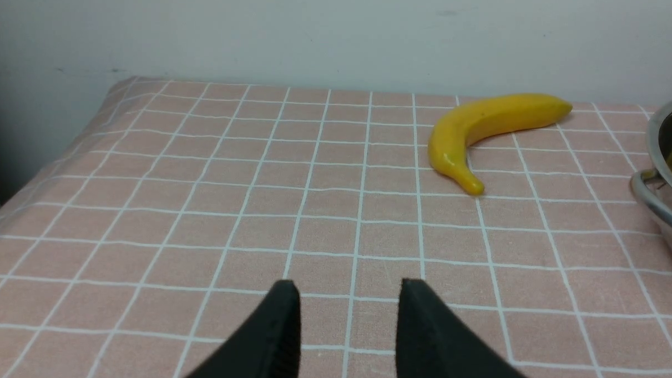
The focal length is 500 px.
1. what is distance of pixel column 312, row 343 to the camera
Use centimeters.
Around 29.4 centimeters.
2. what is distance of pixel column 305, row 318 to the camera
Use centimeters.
Around 30.9 centimeters.
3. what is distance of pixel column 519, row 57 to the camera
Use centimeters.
Around 53.8 centimeters.
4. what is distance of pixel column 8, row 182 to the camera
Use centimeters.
Around 71.9 centimeters.
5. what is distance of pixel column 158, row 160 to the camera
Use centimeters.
Around 44.6 centimeters.
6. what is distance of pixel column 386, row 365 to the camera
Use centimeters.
Around 28.3 centimeters.
